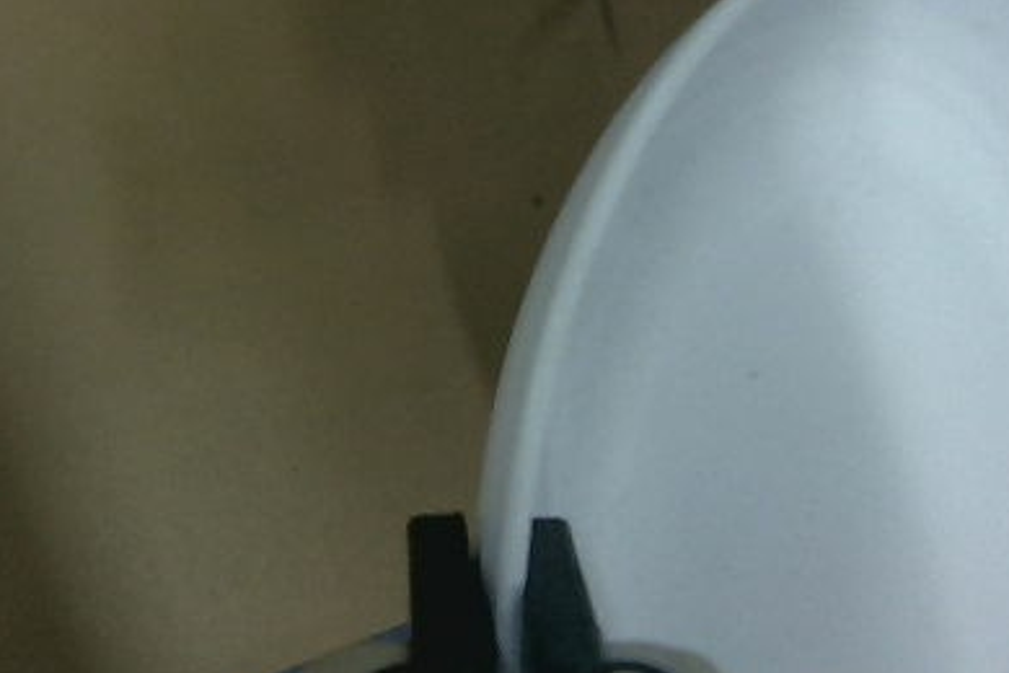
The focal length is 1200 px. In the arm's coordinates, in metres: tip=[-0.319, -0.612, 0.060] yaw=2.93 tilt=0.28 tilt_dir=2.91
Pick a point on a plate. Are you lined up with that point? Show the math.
Plate: pixel (860, 379)
Spot straight below the gripper: (366, 436)
Offset right in the picture ≈ 0.085 m
Offset up in the picture ≈ 0.010 m
Picture right, in the arm's axes = (cos(yaw), sin(yaw)) = (cos(2.93), sin(2.93)) = (-0.978, 0.210)
Picture up, in the arm's axes = (-sin(yaw), cos(yaw)) = (-0.210, -0.978)
Move = offset right × picture right + offset up × picture up = 0.085 × (-0.978, 0.210) + 0.010 × (-0.210, -0.978) = (-0.085, 0.008) m
Target = tip + move = (-0.319, -0.612) + (-0.085, 0.008) = (-0.404, -0.604) m
Distance to move = √((-0.085)² + 0.008²) = 0.085 m
Lined up (within 0.02 m)? 0.085 ≥ 0.02, so no
